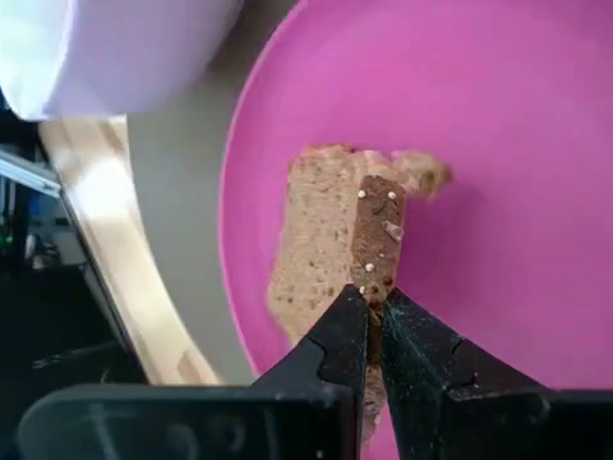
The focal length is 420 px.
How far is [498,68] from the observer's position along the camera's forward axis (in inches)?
5.19

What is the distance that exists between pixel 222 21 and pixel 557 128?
0.15 meters

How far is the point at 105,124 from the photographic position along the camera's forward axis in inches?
15.47

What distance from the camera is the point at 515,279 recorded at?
0.437ft

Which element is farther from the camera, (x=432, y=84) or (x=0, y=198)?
(x=0, y=198)

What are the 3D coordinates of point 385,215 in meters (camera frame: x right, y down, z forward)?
(0.019, -0.004, 0.101)

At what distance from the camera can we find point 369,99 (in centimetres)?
16.7

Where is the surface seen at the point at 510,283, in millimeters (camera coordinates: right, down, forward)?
(69, 18, 134)

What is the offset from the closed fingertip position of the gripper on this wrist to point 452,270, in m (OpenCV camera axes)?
(0.036, -0.005, 0.041)

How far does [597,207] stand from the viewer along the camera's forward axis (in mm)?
114

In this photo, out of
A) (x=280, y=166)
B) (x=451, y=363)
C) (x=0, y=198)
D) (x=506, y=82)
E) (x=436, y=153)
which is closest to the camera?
(x=451, y=363)

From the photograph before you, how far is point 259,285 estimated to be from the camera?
0.21 metres

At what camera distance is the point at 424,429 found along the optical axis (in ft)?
0.21

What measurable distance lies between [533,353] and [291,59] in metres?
0.15

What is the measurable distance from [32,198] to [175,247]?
438 millimetres

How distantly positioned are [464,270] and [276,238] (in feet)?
0.32

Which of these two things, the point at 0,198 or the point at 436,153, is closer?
the point at 436,153

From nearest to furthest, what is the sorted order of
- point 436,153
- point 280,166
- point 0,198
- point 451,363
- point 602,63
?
point 451,363
point 602,63
point 436,153
point 280,166
point 0,198

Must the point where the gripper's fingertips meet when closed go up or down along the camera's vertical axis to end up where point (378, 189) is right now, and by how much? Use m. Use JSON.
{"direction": "up", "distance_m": 0.030}

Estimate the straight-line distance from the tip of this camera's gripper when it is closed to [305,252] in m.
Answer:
0.04

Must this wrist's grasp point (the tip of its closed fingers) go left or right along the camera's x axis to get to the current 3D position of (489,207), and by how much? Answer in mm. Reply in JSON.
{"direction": "right", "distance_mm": 45}

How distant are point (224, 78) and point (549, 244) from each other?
0.649 ft

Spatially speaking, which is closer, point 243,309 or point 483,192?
point 483,192

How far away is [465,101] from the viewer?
5.57 inches

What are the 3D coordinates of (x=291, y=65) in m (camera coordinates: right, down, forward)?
(-0.006, -0.071, 0.180)

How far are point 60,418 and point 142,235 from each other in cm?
34.0

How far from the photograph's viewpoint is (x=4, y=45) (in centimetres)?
24.6
